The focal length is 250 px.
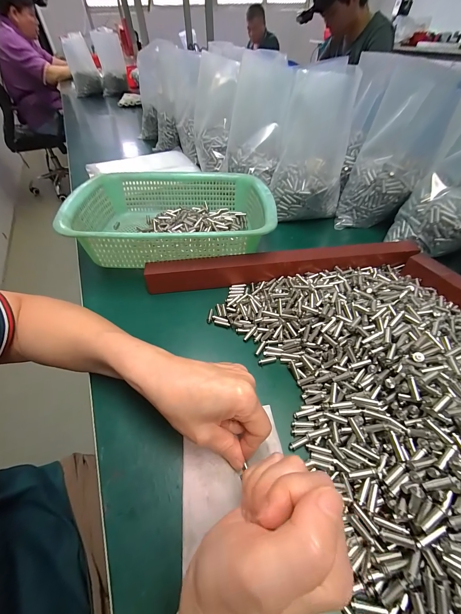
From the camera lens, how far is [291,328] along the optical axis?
28.8cm

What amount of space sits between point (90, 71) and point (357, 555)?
1.873 m

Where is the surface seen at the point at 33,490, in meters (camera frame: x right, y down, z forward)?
(-0.235, 0.219, 0.293)

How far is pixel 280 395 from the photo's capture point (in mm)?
262

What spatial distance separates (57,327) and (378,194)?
0.501 m

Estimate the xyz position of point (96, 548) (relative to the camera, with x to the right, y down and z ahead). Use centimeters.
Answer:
(-16.1, 29.1, 29.6)

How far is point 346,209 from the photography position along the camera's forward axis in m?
0.463

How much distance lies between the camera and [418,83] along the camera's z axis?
32.4cm

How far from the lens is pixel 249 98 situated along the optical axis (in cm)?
45.8

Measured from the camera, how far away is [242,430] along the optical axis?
21.0cm

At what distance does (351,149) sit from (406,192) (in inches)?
5.79

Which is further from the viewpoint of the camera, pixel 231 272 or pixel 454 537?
pixel 231 272

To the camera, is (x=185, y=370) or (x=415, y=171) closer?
(x=185, y=370)

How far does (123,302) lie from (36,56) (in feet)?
7.307

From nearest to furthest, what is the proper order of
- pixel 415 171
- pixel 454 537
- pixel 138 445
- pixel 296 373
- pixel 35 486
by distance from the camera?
pixel 454 537 → pixel 138 445 → pixel 296 373 → pixel 35 486 → pixel 415 171

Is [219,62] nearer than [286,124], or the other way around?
[286,124]

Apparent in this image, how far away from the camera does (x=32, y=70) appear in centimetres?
158.6

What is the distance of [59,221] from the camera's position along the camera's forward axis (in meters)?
0.304

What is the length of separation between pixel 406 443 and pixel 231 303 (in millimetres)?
227

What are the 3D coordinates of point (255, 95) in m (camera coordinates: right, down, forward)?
(0.047, -0.390, 0.452)

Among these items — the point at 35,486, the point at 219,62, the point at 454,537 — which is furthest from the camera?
the point at 219,62

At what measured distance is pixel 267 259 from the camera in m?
0.346

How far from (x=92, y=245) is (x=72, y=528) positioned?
34.8 centimetres
